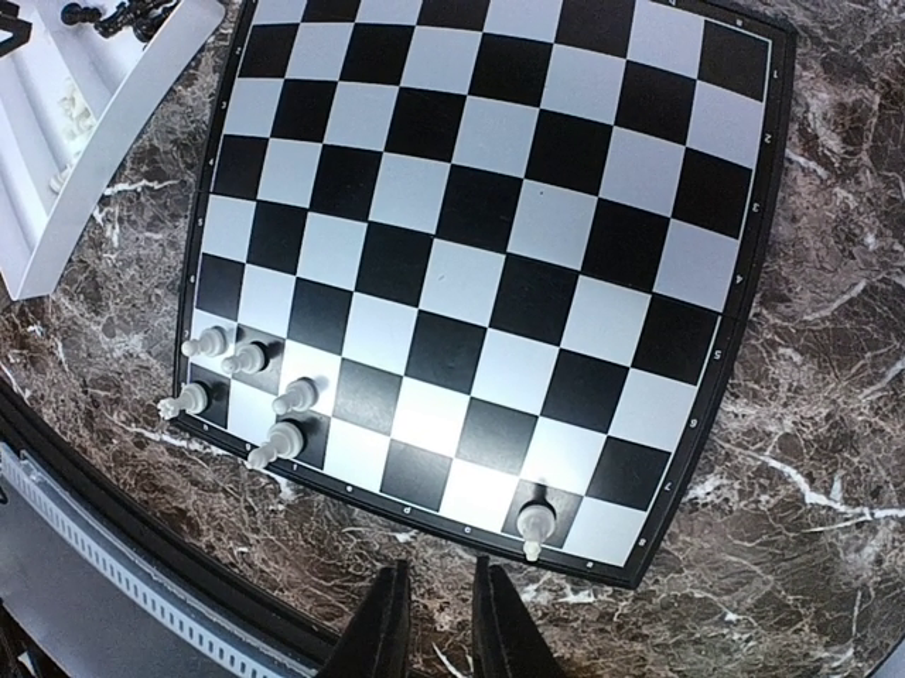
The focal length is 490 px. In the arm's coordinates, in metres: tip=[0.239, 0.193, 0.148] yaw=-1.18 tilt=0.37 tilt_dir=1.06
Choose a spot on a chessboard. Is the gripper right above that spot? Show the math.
Chessboard: pixel (482, 215)
Going straight down, the gripper lands at: (507, 416)
Gap right in the image ~ -0.011 m
Gap up in the image ~ 0.087 m
Image right, in the arm's axes = (cos(yaw), sin(yaw)) = (cos(-1.18), sin(-1.18)) = (0.381, -0.925)
Image up, in the arm's axes = (-sin(yaw), cos(yaw)) = (0.925, 0.381)
Move = gap right * image right + gap up * image up = -0.011 * (0.381, -0.925) + 0.087 * (0.925, 0.381) = (0.076, 0.043) m
New position = tip + move = (0.239, 0.193) + (0.076, 0.043) = (0.315, 0.236) m
Distance to move = sqrt(0.076**2 + 0.043**2) = 0.087 m
Lined up (within 0.02 m)? 0.087 >= 0.02, so no
